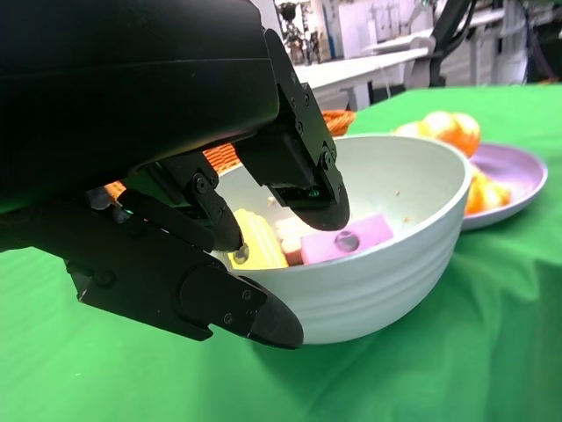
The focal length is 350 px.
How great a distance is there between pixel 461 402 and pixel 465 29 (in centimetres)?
196.4

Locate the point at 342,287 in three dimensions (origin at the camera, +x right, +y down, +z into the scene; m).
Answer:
(0.025, 0.035, 0.159)

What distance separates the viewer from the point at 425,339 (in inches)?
8.42

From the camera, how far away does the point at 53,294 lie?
36.7cm

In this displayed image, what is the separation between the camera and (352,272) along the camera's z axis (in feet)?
0.51

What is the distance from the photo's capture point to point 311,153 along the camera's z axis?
0.15m

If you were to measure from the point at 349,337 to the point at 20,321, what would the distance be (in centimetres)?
33.4

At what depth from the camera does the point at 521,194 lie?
0.32m

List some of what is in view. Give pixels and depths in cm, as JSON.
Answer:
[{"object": "bowl", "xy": [386, 281], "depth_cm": 16.4}, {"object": "plate", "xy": [518, 171], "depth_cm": 35.1}]

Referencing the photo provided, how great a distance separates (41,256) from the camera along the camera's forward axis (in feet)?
1.52

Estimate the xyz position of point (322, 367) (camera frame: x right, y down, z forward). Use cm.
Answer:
(2.3, 9.8, 21.6)

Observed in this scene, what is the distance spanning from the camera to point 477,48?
278.1cm

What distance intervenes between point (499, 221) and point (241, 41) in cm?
29.1

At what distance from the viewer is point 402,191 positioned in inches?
11.12

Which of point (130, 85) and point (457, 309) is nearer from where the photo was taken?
point (130, 85)

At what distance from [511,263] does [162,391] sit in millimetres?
264

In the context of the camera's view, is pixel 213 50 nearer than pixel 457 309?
Yes

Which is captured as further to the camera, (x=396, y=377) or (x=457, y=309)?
(x=457, y=309)
